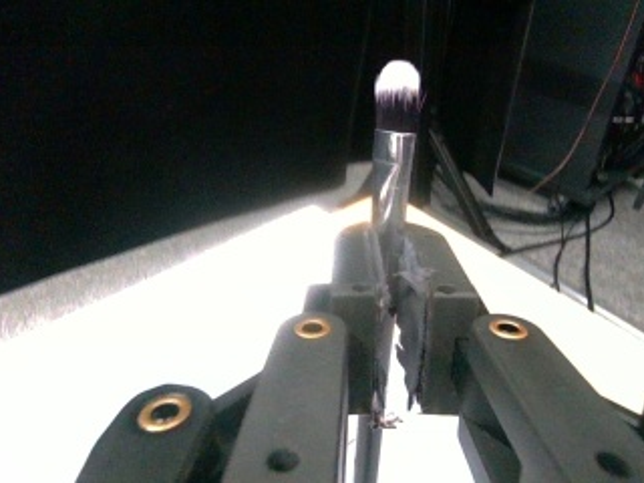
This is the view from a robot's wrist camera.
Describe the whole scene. A dark gripper with brass-coloured rings at its joints holds a brush upright over a very bright white surface. The brush has a shiny metal band and bristles that are dark below and white at the tip. Behind it are a dark background, a grey speckled floor and some cables on the right.
how much further back is the surface at [614, 250] compared to the surface at [79, 439] About 103.2 cm further away.
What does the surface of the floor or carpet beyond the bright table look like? It is grey with a fine, speckled texture.
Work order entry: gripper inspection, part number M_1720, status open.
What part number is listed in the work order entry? M_1720
Estimate how far from the lens the brush near [395, 129] is. Roughly 8.2 cm.
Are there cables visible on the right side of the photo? Yes, several dark cables hang and lie on the right side.
Does the camera see the surface at [244, 75] from a shorter distance than the surface at [616, 200]? Reply YES or NO. YES
Report the depth value at the surface at [109, 216]. Somewhere near 118.3 cm.
